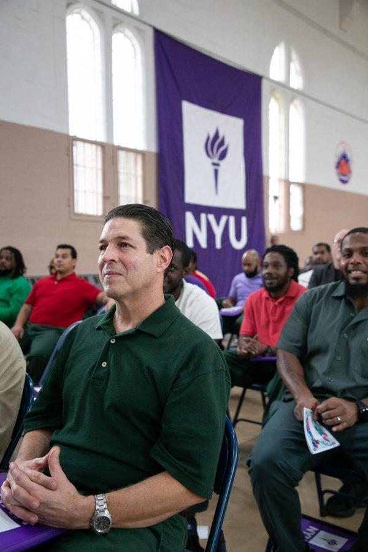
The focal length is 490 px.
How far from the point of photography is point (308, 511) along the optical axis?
2.58 meters

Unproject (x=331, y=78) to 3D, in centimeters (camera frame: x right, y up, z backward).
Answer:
(385, 516, -1278)

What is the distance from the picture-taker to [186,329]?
1291 millimetres

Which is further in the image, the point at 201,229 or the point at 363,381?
the point at 201,229

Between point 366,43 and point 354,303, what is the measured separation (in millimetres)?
14196

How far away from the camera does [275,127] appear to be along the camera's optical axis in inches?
451

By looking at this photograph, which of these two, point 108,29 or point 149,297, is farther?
point 108,29

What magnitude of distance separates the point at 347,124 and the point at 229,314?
35.4 ft

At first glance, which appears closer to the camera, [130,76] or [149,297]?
[149,297]

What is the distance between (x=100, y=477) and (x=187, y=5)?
942cm

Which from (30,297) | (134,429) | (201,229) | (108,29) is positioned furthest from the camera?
(201,229)

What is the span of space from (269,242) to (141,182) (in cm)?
379

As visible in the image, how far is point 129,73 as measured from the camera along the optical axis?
27.1ft

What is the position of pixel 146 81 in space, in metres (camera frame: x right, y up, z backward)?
(-0.64, 3.29, -8.32)

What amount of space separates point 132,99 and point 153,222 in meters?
7.53

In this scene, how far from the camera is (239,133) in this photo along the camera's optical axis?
33.2 feet

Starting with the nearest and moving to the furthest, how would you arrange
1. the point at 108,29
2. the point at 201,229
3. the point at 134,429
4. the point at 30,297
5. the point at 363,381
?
the point at 134,429 < the point at 363,381 < the point at 30,297 < the point at 108,29 < the point at 201,229

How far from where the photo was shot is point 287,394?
7.72ft

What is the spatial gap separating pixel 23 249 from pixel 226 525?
5320 millimetres

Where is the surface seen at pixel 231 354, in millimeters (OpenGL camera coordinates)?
(316, -524, -3260)

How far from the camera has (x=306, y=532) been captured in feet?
7.47

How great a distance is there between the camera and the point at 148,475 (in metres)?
1.21

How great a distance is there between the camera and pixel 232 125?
32.7 ft
